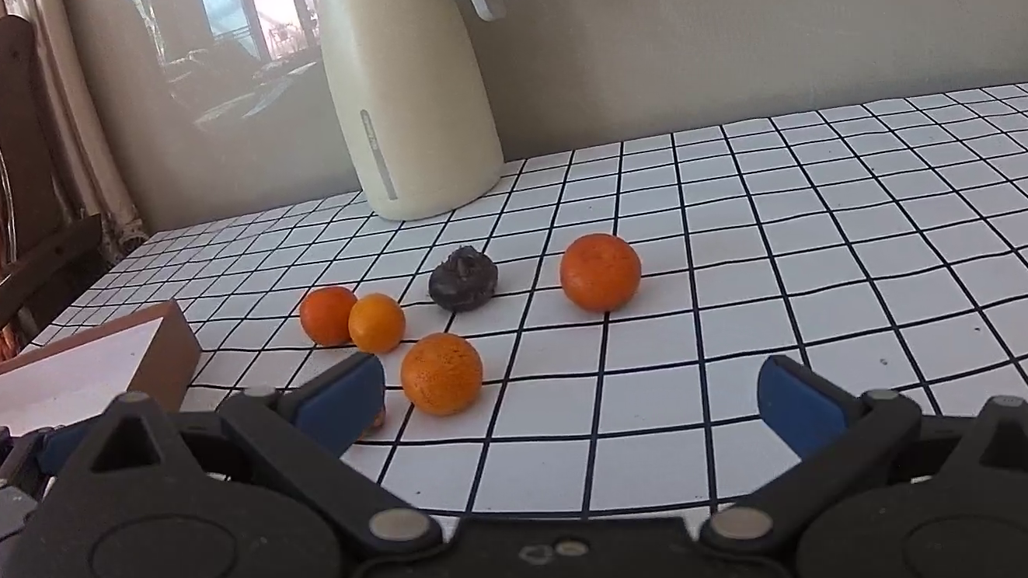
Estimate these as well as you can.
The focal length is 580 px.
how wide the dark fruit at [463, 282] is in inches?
1.6 inches
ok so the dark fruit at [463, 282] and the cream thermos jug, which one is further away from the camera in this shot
the cream thermos jug
